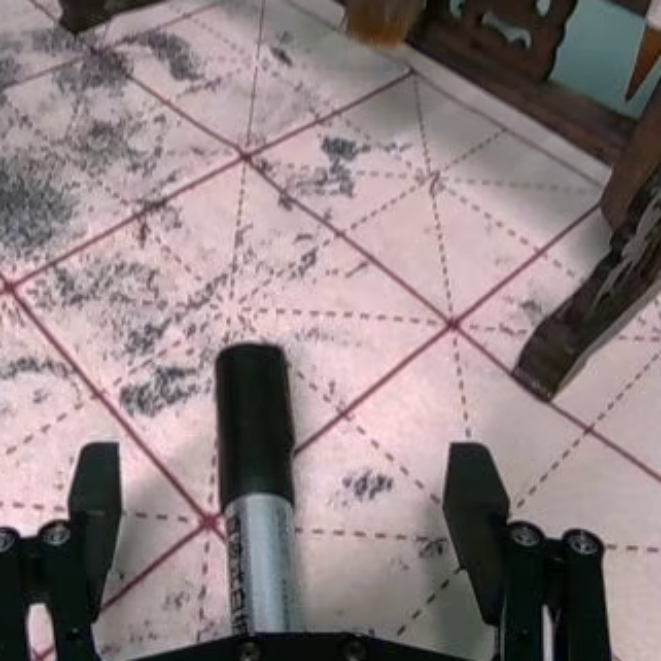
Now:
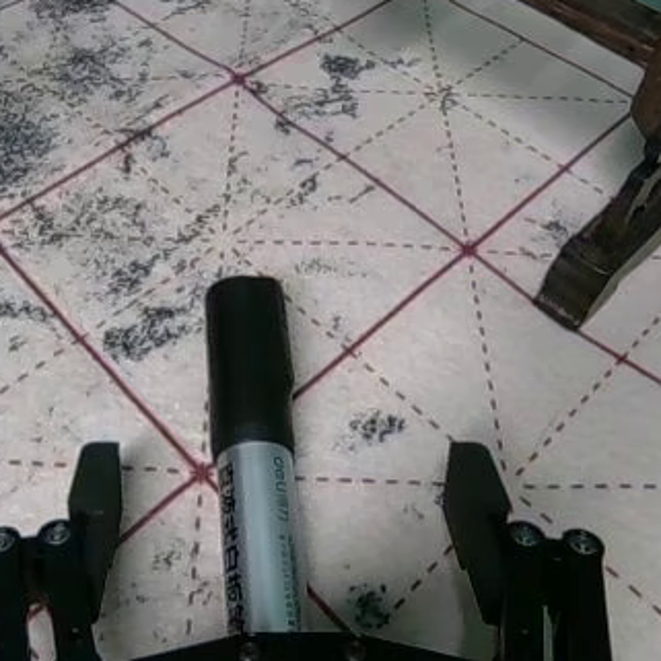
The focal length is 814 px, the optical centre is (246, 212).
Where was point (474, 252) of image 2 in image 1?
[458, 326]
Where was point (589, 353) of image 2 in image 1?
[560, 423]
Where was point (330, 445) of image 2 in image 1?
[325, 500]
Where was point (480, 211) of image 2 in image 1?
[464, 288]
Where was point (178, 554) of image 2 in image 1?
[187, 596]
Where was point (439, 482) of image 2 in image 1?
[423, 537]
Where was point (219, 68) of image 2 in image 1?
[228, 146]
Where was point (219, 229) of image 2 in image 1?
[226, 297]
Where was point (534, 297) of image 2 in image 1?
[511, 370]
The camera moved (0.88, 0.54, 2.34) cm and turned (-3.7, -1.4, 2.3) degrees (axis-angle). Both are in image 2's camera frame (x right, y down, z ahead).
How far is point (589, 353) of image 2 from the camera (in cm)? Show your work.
In image 1: (560, 423)
Lens distortion: small
Without the rotation = (560, 423) rotated by (3.7, 1.4, -2.3) degrees = (586, 357)
Disparity in y = 357 - 353 = 4 px, too small to triangulate
Depth ≈ 20.9 cm
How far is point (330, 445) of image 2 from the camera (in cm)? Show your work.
In image 1: (325, 500)
Lens distortion: small
Without the rotation = (325, 500) rotated by (3.7, 1.4, -2.3) degrees = (354, 439)
Disparity in x = 354 - 330 = 24 px
Pixels from centre = 354 - 246 = 108 px
Depth = (focal length * move right - pixels from centre * move ahead) / disparity = (814 * 0.88 - 108 * 2.34) / 24 = (716.32 - 252.72) / 24 = 463.6 / 24 = 19.3 cm
